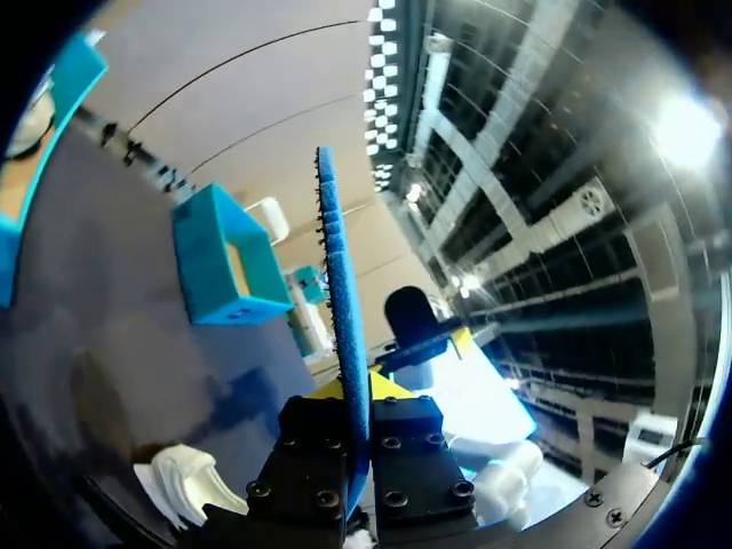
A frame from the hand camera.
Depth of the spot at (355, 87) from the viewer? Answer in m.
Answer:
1.52
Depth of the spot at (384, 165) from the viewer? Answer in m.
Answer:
6.26
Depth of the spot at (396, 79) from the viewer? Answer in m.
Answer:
3.85
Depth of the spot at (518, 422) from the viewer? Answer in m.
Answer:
1.22
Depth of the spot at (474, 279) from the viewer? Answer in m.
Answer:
5.96
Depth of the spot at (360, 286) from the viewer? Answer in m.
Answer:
2.56
